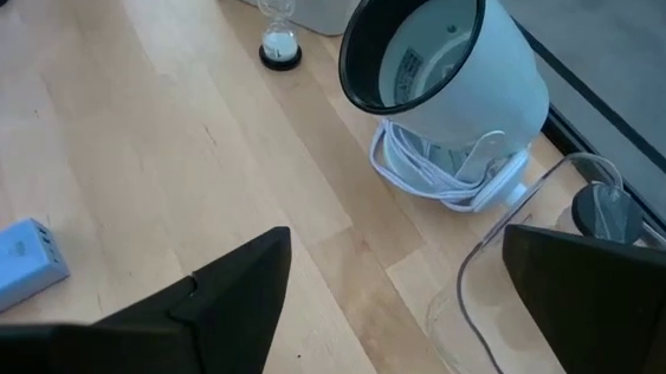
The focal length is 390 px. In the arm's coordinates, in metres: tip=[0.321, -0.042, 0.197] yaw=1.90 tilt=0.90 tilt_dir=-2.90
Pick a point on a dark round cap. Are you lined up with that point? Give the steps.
Dark round cap: pixel (606, 211)
Where the gripper would land if it went straight down: (348, 346)
Offset right in the image: about 0.165 m
Offset up in the image: about 0.076 m
Image right, in the arm's axes = (cos(yaw), sin(yaw)) = (cos(1.90), sin(1.90)) = (-0.323, 0.946)
Image up, in the arm's axes = (-sin(yaw), cos(yaw)) = (-0.946, -0.323)
Move = offset right * image right + offset up * image up = 0.165 * (-0.323, 0.946) + 0.076 * (-0.946, -0.323) = (-0.125, 0.132) m
New position = tip + move = (0.321, -0.042) + (-0.125, 0.132) = (0.196, 0.090) m
Distance to move = sqrt((-0.125)^2 + 0.132^2) = 0.182 m
Lined up (within 0.02 m)? 0.182 >= 0.02, so no
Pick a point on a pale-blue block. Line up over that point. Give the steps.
Pale-blue block: pixel (27, 264)
Where the gripper would land if it went straight down: (348, 346)
Offset right in the image: about -0.225 m
Offset up in the image: about 0.043 m
Image right, in the arm's axes = (cos(yaw), sin(yaw)) = (cos(1.90), sin(1.90)) = (-0.323, 0.946)
Image up, in the arm's axes = (-sin(yaw), cos(yaw)) = (-0.946, -0.323)
Move = offset right * image right + offset up * image up = -0.225 * (-0.323, 0.946) + 0.043 * (-0.946, -0.323) = (0.032, -0.227) m
New position = tip + move = (0.321, -0.042) + (0.032, -0.227) = (0.353, -0.269) m
Distance to move = sqrt(0.032^2 + (-0.227)^2) = 0.229 m
Lined up before the move (within 0.02 m)? 0.229 >= 0.02, so no
